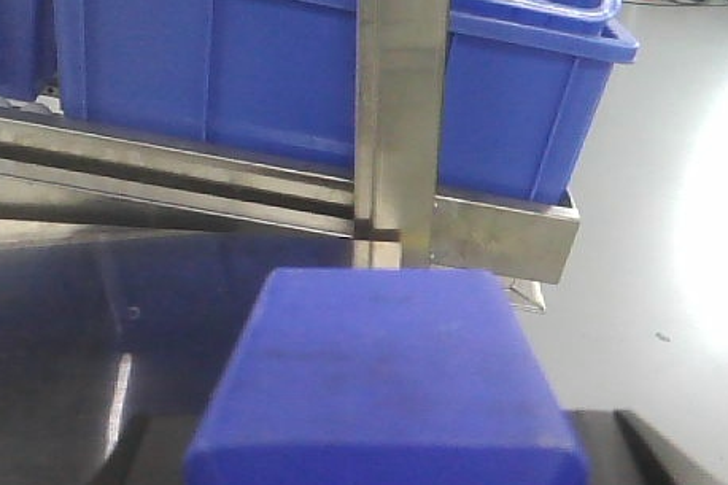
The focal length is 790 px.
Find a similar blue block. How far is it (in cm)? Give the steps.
Position in the image: (387, 461)
Edge pixels: (186, 465), (585, 465)
Apparent span = 585 - 186 = 399 px
Real span ≈ 3.9 cm
Depth = focal length · real span / apparent span = 790 · 3.9 / 399 = 7.7 cm
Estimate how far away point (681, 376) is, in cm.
159.5
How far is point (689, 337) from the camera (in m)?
1.70
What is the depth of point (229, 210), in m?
0.64
